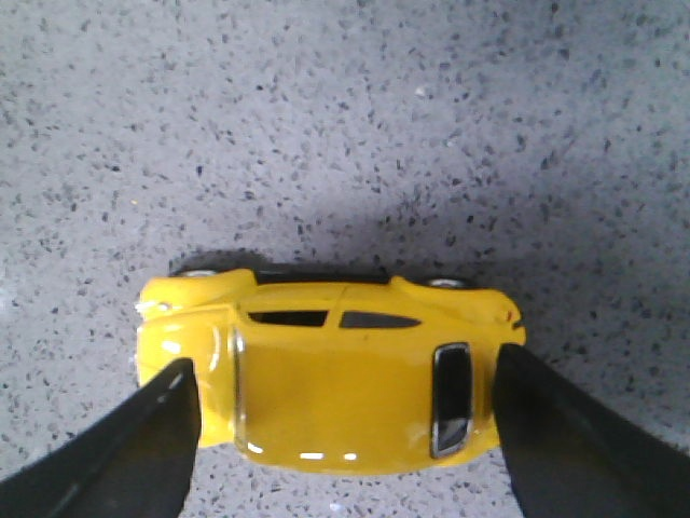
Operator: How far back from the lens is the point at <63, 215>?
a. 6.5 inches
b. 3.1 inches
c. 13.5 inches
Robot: a
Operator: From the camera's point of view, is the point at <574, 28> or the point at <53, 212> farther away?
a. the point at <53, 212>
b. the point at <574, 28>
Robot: a
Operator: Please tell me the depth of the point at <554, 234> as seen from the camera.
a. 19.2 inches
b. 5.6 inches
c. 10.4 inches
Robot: b
